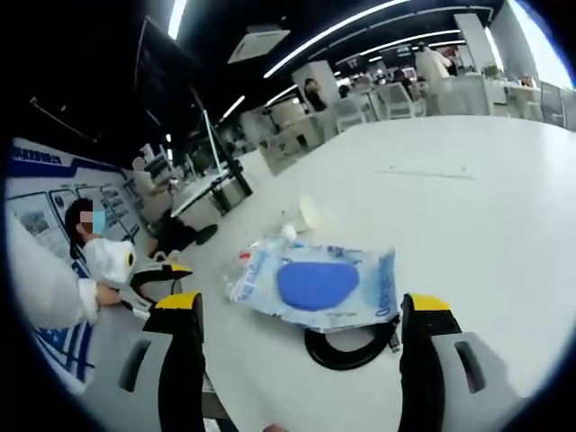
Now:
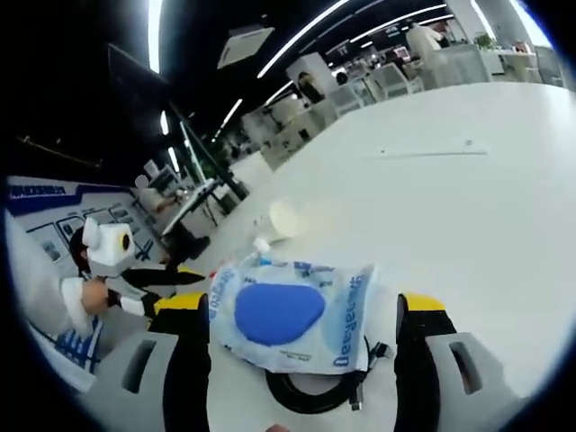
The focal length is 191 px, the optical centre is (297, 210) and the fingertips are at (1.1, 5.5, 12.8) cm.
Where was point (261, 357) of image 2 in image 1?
[311, 320]
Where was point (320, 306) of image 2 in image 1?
[357, 278]
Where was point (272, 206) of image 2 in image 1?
[300, 199]
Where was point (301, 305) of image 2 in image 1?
[340, 277]
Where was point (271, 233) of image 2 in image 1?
[297, 223]
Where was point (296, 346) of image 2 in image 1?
[341, 308]
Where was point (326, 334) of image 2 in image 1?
[365, 298]
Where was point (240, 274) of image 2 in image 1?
[276, 255]
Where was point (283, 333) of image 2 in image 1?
[327, 299]
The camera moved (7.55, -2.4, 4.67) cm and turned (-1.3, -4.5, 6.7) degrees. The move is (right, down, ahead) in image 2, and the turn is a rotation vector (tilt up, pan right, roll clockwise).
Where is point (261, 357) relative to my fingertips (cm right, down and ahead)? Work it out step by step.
Match in image 1: (311, 320)
Lens distortion: too large to triangulate
Estimated depth ≈ 13.4 cm
Right of the camera ≈ -3.3 cm
Down from the camera ≈ 13.5 cm
Offset = (right, down, depth) - fingertips = (-3.3, 13.5, 13.4) - (1.1, 5.5, 12.8) = (-4.4, 8.0, 0.6) cm
If I closed now, would that point be between the fingertips? no
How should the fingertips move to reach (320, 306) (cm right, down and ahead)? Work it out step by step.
Match in image 1: (357, 278)
Lens distortion: small
Without the rotation = (357, 278) rotated by (1.3, 4.5, -6.7) degrees = (381, 267)
Shift in x = 381 - 320 = 61 px
Pixels from centre = 381 - 297 = 84 px
Depth = (focal length * move right - pixels from centre * move ahead) / shift = (191 * 7.55 - 84 * 4.67) / 61 = (1442.05 - 392.28) / 61 = 1049.77 / 61 = 17.2 cm
Right of the camera ≈ 2.3 cm
Down from the camera ≈ 9.6 cm
Offset = (right, down, depth) - fingertips = (2.3, 9.6, 17.2) - (1.1, 5.5, 12.8) = (1.2, 4.1, 4.4) cm
If I closed now, would that point be between the fingertips? no
